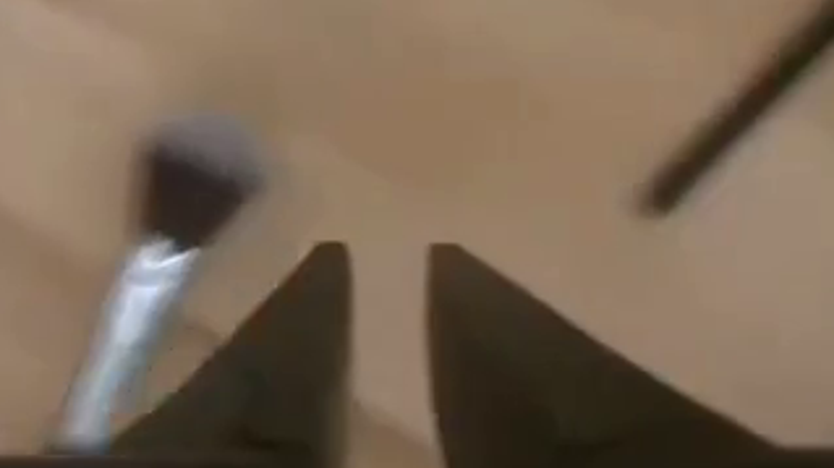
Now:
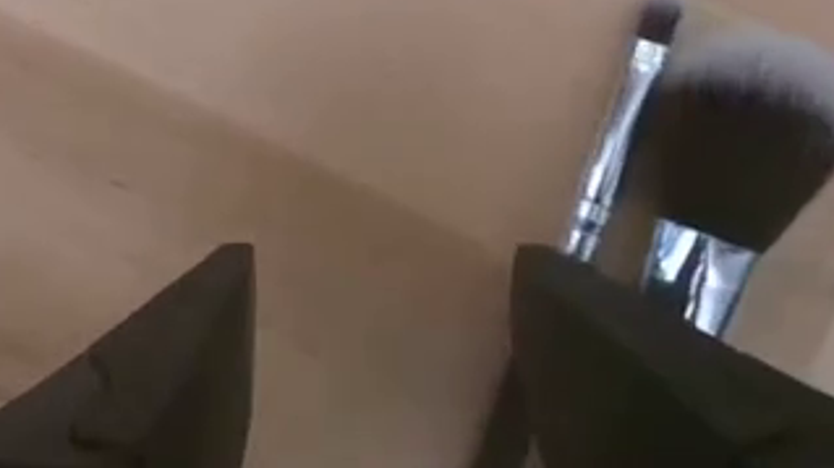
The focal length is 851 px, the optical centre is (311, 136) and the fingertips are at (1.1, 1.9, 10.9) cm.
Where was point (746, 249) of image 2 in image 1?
[196, 247]
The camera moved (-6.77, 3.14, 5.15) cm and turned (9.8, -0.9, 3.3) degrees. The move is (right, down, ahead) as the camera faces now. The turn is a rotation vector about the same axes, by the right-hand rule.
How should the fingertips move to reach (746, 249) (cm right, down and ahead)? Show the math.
Match in image 1: (196, 247)
Lens distortion: small
Without the rotation = (196, 247) rotated by (-9.8, 0.9, -3.3) degrees = (217, 406)
Parallax in x = 217 - 746 = -529 px
Pixels from centre = 217 - 311 = -94 px
Depth = (focal length * move right - pixels from centre * move ahead) / parallax = (851 * (-6.77) - (-94) * 5.15) / (-529) = (-5761.27 - (-484.1)) / (-529) = -5277.17 / (-529) = 10.0 cm
Right of the camera = (x - centre x) * depth / focal length = (746 - 311) * 10.0 / 851 = 5.1 cm
Down from the camera = (y - centre y) * depth / focal length = (249 - 136) * 10.0 / 851 = 1.3 cm
From the fingertips = (right, down, depth) - fingertips = (5.1, 1.3, 10.0) - (1.1, 1.9, 10.9) = (4.0, -0.6, -0.9) cm
Between the fingers? maybe
